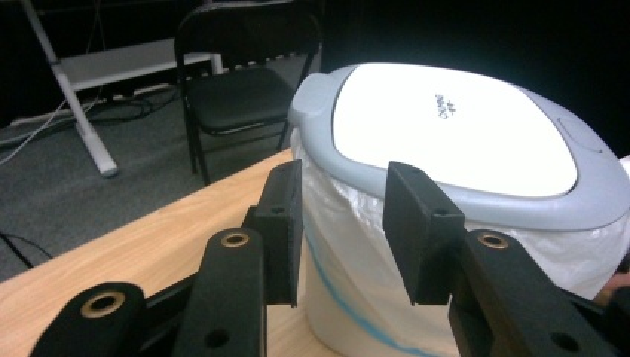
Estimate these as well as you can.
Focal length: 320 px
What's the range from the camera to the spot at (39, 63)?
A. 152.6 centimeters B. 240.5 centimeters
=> A. 152.6 centimeters
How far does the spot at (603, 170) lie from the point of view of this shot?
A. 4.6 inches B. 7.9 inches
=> B. 7.9 inches
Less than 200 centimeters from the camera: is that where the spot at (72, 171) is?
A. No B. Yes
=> B. Yes
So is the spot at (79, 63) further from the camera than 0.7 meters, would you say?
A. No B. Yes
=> B. Yes
